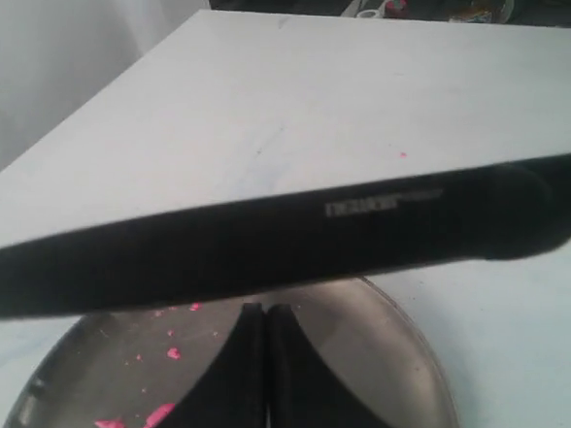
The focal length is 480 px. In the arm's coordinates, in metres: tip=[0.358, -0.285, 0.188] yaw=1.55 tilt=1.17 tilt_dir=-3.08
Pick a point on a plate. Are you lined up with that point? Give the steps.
Plate: pixel (386, 349)
Going straight down, the gripper lands: below the image
Gap right in the image ≈ 0.045 m
Gap up in the image ≈ 0.084 m
Image right, in the arm's axes = (cos(yaw), sin(yaw)) = (cos(1.55), sin(1.55)) = (0.021, 1.000)
Image up, in the arm's axes = (-sin(yaw), cos(yaw)) = (-1.000, 0.021)
Move = gap right × image right + gap up × image up = 0.045 × (0.021, 1.000) + 0.084 × (-1.000, 0.021) = (-0.083, 0.047) m
Target = tip + move = (0.358, -0.285) + (-0.083, 0.047) = (0.275, -0.238) m
Distance to move = √((-0.083)² + 0.047²) = 0.095 m
Lined up (within 0.02 m)? 0.095 ≥ 0.02, so no
